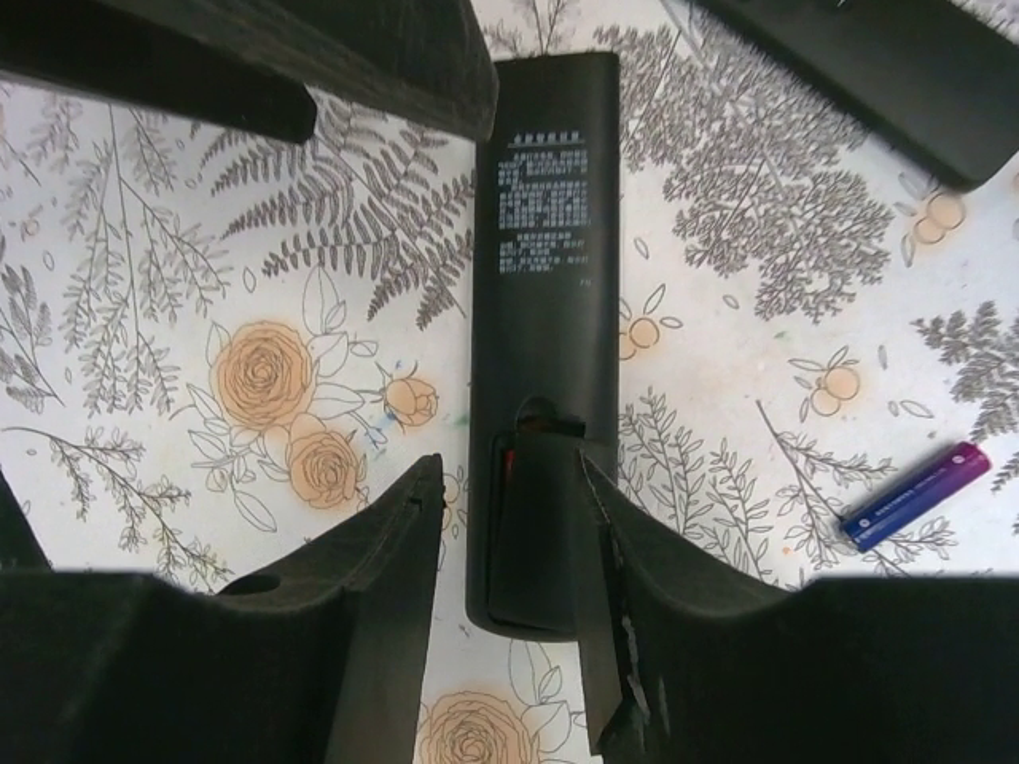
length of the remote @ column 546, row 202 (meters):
0.177
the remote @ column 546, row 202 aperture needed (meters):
0.045
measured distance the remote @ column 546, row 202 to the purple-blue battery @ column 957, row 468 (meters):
0.140
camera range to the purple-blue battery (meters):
0.172
